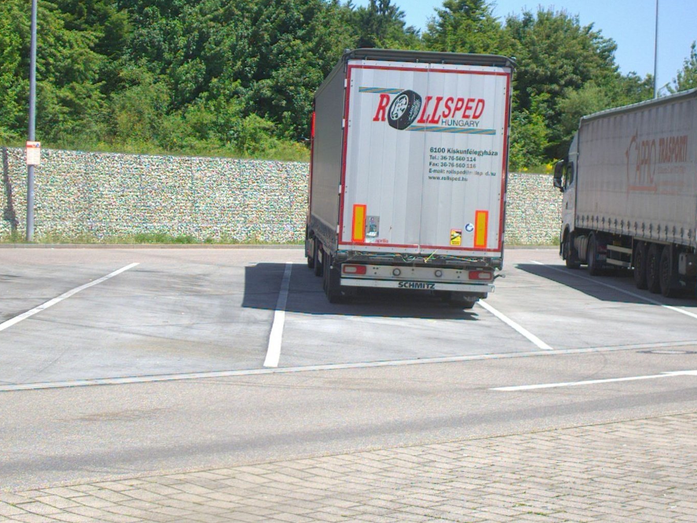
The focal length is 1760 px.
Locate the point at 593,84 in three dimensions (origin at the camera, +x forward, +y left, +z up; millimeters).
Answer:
(71928, -9995, 7146)

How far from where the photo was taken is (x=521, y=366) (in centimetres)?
1958

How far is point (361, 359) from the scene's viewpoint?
2005cm

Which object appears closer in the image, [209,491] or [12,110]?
[209,491]

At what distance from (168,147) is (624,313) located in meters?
25.7

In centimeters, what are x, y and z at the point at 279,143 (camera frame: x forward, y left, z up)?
(5760, 224, 384)

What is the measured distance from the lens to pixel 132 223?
50.8m

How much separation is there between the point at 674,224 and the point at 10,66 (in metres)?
23.1

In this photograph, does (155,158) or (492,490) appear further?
(155,158)

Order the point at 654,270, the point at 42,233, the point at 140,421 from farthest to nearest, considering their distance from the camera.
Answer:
1. the point at 42,233
2. the point at 654,270
3. the point at 140,421

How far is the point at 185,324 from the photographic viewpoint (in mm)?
23838

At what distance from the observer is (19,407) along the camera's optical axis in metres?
14.4

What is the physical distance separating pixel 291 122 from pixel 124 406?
4672 centimetres

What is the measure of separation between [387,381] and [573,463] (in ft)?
22.7

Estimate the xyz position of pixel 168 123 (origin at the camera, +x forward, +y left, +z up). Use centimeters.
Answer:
(5597, 571, 437)

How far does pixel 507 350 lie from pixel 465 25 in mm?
48954

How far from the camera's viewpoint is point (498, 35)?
6981 cm

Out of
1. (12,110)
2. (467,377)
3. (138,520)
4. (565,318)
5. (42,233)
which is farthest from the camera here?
(12,110)

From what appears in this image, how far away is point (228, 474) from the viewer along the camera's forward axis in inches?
373

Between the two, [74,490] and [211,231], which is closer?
[74,490]

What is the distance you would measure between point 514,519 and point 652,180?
1182 inches

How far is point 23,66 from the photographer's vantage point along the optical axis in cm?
5091

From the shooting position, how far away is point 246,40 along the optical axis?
5754cm
